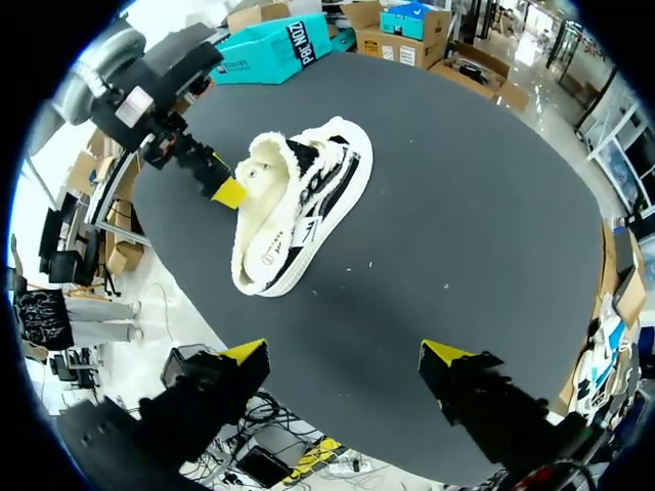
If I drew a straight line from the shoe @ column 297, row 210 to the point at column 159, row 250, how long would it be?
roughly 35.7 cm
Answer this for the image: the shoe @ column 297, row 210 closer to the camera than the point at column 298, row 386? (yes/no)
yes
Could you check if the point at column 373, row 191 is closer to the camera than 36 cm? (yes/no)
yes
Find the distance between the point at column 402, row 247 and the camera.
roughly 25.5 cm
